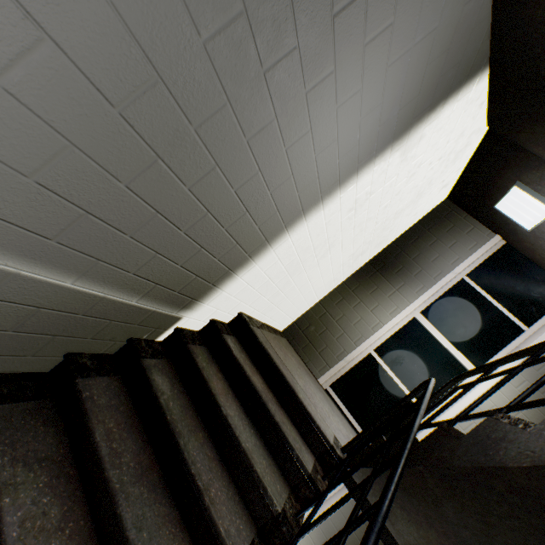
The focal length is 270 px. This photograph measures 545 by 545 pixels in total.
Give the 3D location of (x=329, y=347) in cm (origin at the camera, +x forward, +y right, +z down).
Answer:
(407, 85, 111)

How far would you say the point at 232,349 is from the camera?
2.25m

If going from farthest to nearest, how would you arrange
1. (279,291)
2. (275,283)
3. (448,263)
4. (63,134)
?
(448,263), (279,291), (275,283), (63,134)

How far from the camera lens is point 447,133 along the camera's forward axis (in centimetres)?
246

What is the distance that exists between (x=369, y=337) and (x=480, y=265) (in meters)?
2.01

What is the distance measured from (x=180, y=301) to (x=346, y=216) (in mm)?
1606

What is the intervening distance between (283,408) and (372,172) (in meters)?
2.07

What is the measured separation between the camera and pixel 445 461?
117 centimetres

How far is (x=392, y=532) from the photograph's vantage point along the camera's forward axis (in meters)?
1.79

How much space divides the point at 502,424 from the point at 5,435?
2114mm

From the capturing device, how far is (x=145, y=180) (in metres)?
1.05

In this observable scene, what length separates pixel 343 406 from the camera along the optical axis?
12.9 ft

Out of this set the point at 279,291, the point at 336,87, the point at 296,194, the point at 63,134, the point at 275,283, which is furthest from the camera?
the point at 279,291

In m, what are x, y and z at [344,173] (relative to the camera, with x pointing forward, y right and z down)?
(1.90, 0.50, -0.69)

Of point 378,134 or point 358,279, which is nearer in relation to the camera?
point 378,134

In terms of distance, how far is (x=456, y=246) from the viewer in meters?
4.06

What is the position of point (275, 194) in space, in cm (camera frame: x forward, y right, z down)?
(161, 2, -46)

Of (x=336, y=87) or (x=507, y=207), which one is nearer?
(x=336, y=87)

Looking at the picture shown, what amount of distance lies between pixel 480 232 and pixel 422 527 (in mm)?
3953

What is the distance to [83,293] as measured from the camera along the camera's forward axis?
1.29m

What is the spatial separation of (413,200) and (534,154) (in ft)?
3.81

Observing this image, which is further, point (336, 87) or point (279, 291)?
point (279, 291)

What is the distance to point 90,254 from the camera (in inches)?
45.3
